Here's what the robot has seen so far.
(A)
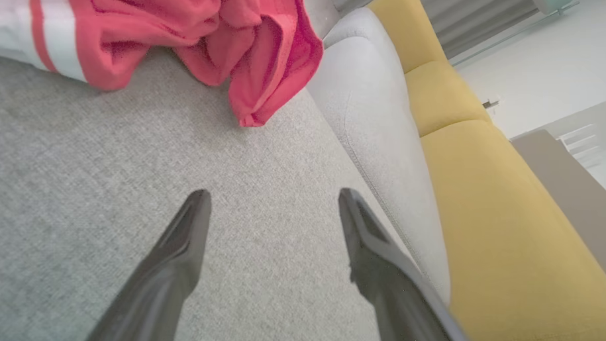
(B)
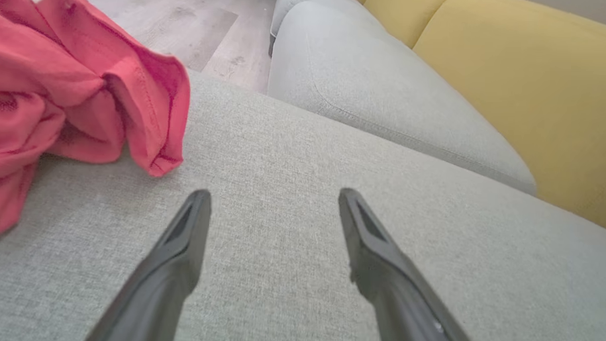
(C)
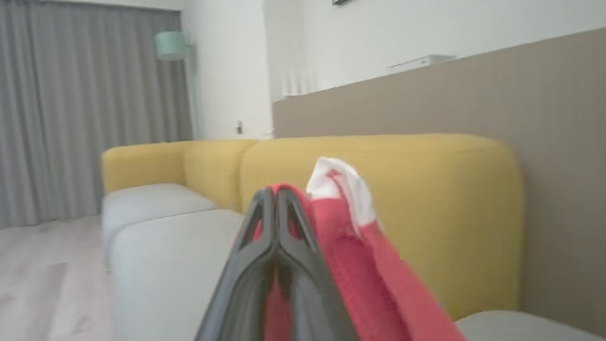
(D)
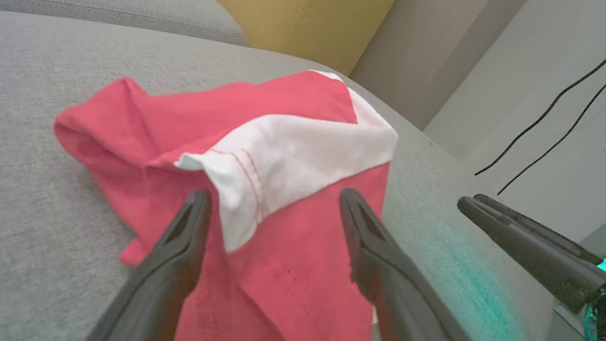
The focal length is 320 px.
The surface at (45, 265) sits 0.109 m from the camera.
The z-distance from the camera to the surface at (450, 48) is 0.750 m.
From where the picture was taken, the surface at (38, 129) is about 0.151 m away.
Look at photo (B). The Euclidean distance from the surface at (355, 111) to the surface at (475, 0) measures 1.036 m.
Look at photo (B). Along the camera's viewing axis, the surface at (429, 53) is 1.429 m out.
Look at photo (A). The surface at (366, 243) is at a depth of 0.080 m.
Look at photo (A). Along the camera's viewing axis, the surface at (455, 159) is 1.375 m out.
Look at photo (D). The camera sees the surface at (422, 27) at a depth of 0.767 m.
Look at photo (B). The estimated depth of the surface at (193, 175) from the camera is 0.213 m.
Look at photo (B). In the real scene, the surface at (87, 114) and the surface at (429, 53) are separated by 1.499 m, point to point.
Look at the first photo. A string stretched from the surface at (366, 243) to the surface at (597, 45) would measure 2.968 m.
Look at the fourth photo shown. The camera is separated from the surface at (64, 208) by 0.128 m.
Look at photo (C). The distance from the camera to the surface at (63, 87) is 2.857 m.
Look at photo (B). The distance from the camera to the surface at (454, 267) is 0.251 m.
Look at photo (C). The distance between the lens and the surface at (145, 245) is 1.061 m.
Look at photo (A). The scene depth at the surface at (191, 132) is 0.172 m.
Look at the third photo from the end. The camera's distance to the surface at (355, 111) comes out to 0.591 m.
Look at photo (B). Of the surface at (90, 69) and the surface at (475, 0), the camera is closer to the surface at (90, 69).
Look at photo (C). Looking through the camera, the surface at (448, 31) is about 1.328 m away.
